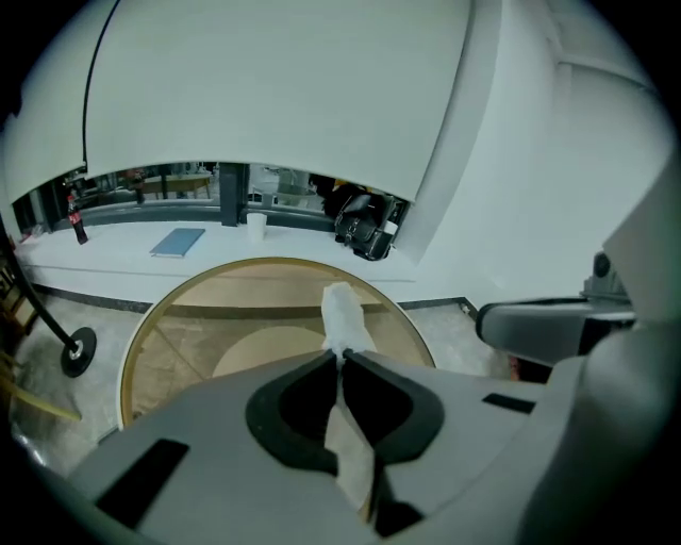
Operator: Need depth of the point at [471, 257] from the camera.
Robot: 94.8 cm
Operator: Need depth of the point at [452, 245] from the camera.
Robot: 80.5 cm
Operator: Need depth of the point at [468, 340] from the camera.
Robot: 105.0 cm
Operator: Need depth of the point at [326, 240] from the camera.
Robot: 79.0 cm
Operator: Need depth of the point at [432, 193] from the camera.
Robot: 70.7 cm
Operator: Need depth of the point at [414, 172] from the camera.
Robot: 69.4 cm
